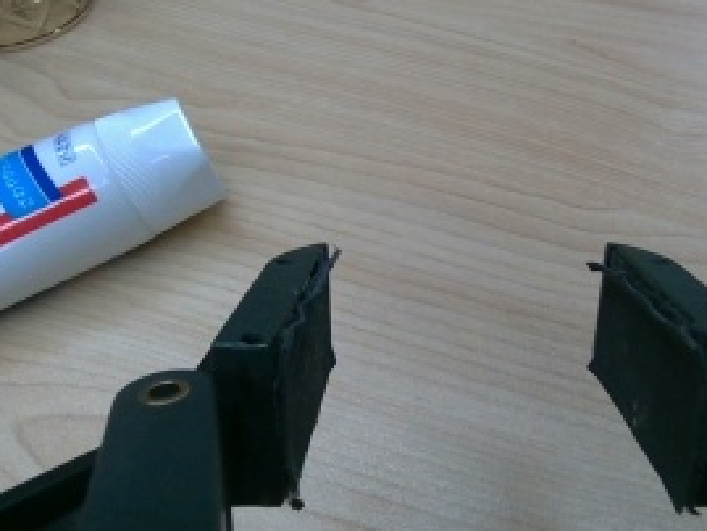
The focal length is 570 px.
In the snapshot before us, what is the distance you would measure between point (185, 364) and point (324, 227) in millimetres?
61

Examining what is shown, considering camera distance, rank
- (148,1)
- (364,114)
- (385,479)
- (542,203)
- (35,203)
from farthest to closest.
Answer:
(148,1), (364,114), (542,203), (35,203), (385,479)

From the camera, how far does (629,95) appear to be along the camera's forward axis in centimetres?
22.0

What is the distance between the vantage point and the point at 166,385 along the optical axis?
2.91 inches

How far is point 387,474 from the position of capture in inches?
5.71

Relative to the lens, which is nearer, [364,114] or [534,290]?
[534,290]

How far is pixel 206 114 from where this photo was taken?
0.770ft

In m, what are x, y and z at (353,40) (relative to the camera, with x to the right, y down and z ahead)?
(0.001, -0.102, 0.257)

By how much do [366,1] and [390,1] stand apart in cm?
1.2

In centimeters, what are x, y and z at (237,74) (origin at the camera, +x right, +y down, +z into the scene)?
(-4.9, -8.2, 24.9)

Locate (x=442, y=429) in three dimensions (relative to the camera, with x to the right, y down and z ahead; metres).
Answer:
(0.024, 0.043, 0.150)

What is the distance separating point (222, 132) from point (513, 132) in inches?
4.45

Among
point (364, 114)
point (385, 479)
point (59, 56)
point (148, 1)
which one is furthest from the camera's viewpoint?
point (148, 1)

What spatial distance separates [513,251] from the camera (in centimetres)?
18.1

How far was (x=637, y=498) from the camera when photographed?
134 mm

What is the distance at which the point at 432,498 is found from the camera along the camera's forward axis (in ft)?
0.461

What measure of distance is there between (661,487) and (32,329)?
7.11 inches

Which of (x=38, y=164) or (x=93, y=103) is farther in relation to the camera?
(x=93, y=103)

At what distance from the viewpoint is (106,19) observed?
0.927ft

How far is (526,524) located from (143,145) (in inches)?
5.69

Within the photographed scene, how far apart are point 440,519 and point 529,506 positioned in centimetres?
2.2

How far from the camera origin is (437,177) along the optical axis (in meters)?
0.203

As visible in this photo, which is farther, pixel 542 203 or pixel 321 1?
pixel 321 1
